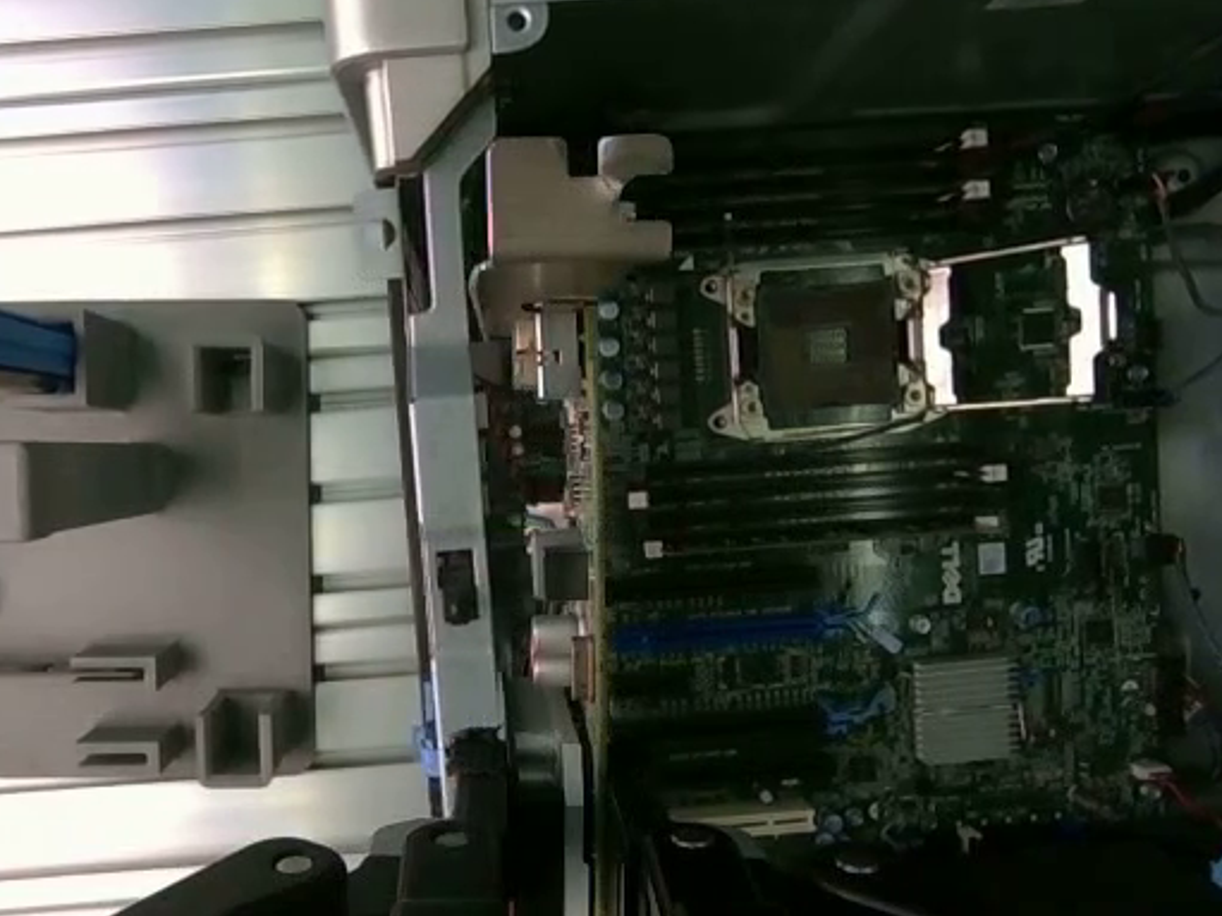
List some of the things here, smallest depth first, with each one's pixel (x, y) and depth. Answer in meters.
1. silver heat sink: [964, 709], 0.397 m
2. green computer motherboard: [871, 544], 0.398 m

